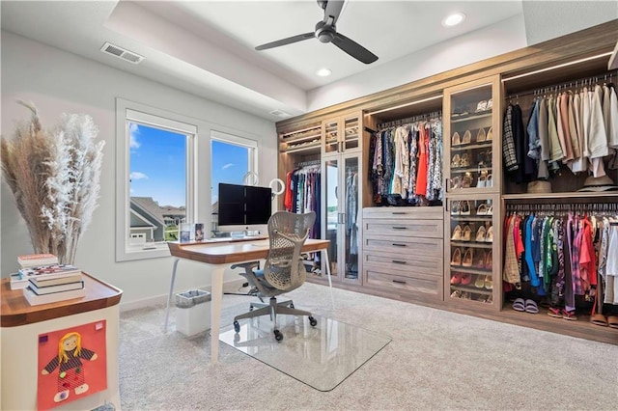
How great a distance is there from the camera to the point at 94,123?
114 inches

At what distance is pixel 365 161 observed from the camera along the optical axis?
3934mm

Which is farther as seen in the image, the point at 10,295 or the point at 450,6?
the point at 450,6

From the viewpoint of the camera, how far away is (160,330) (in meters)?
2.55

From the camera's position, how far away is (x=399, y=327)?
8.75 ft

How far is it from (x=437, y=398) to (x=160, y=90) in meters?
3.85

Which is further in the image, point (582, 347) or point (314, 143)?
point (314, 143)

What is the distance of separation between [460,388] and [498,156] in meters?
2.16

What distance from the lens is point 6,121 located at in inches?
96.2

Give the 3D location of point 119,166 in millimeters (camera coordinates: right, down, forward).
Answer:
(-1976, -407, 3072)

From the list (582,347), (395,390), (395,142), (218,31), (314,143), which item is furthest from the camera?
(314,143)

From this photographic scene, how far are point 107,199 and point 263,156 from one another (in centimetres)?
225

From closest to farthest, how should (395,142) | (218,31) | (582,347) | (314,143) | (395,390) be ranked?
(395,390)
(582,347)
(218,31)
(395,142)
(314,143)

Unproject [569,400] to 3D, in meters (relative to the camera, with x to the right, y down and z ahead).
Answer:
(1.44, 1.08, 1.64)

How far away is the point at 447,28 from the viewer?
2.93m

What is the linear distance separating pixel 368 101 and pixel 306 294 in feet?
8.54

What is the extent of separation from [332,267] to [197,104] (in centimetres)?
286

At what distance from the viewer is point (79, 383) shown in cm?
126

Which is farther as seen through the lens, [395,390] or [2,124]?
[2,124]

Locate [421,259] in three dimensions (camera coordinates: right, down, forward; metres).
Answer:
(1.28, 0.61, 3.35)

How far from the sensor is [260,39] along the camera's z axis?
3.08m

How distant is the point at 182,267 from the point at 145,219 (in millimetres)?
723

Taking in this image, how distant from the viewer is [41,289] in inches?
50.5
